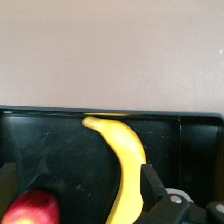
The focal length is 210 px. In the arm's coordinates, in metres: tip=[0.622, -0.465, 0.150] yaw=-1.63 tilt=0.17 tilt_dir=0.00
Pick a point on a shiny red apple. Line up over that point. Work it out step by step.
Shiny red apple: at (33, 209)
Where the gripper would land: (86, 146)
Gap right in the picture ≈ -0.064 m
Gap up in the picture ≈ -0.066 m
Picture right, in the arm's axes = (cos(yaw), sin(yaw)) = (cos(-1.63), sin(-1.63)) = (-0.059, -0.998)
Picture up, in the arm's axes = (-sin(yaw), cos(yaw)) = (0.998, -0.059)
Move = gap right · picture right + gap up · picture up = -0.064 · (-0.059, -0.998) + (-0.066) · (0.998, -0.059) = (-0.062, 0.068) m
Goal = tip + move = (0.622, -0.465) + (-0.062, 0.068) = (0.560, -0.397) m
Length of the move = √((-0.062)² + 0.068²) = 0.092 m
Already lined up (within 0.02 m)? 0.092 ≥ 0.02, so no
